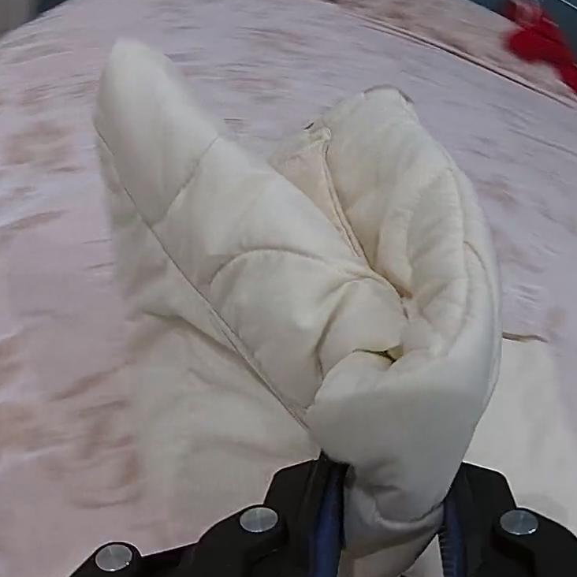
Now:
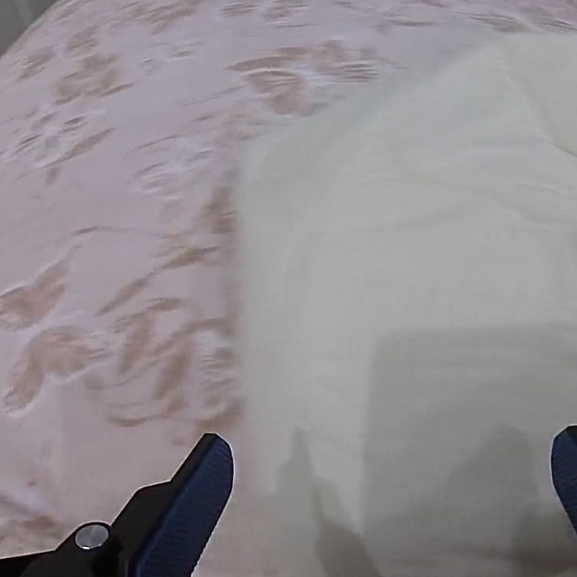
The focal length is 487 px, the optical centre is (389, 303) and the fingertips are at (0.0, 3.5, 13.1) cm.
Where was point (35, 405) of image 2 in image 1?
out of view
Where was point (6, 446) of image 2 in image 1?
out of view
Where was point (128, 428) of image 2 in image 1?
[92, 510]
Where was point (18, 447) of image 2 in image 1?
out of view
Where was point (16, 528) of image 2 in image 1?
out of view
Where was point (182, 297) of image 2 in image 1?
[134, 400]
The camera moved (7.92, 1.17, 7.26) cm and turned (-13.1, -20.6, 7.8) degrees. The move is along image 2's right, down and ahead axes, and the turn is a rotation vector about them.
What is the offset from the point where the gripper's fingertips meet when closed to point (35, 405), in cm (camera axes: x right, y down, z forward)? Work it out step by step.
Match in image 1: out of view, so can't triangulate
Depth by eye ≈ 24.3 cm
Right of the camera ≈ -22.4 cm
Down from the camera ≈ 6.5 cm
From the fingertips = (right, down, depth) − fingertips = (-22.4, 6.5, 24.3) − (0.0, 3.5, 13.1) = (-22.4, 3.0, 11.2) cm
Between the fingers? no
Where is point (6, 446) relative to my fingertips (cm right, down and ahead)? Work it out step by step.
Match in image 1: out of view, so can't triangulate
Depth by eye ≈ 22.6 cm
Right of the camera ≈ -24.1 cm
Down from the camera ≈ 9.1 cm
From the fingertips = (right, down, depth) − fingertips = (-24.1, 9.1, 22.6) − (0.0, 3.5, 13.1) = (-24.1, 5.6, 9.5) cm
Between the fingers? no
